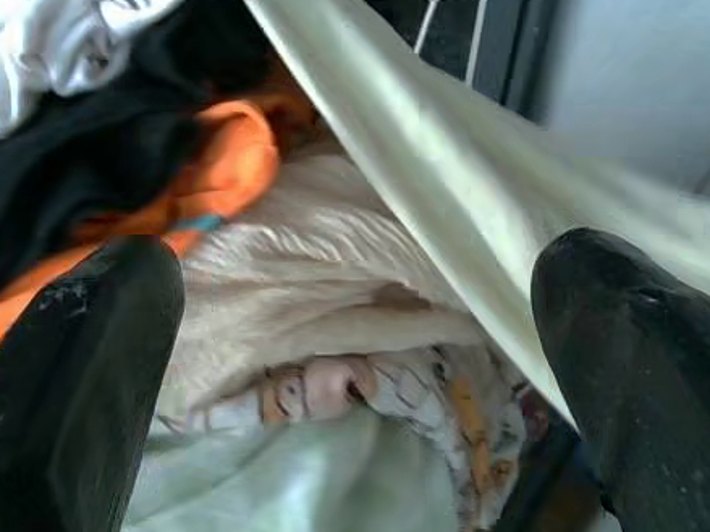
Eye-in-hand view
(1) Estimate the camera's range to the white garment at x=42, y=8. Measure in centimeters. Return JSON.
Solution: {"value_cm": 21.4}
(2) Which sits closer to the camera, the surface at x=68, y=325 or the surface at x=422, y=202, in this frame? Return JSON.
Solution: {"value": "surface at x=68, y=325"}
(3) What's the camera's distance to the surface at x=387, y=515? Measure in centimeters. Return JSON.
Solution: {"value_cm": 24.8}
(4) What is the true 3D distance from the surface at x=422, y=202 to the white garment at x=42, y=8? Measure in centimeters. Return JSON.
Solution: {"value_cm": 14.6}
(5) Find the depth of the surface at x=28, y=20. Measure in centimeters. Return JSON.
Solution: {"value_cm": 21.3}
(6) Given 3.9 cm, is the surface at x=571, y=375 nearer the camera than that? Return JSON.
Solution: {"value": false}
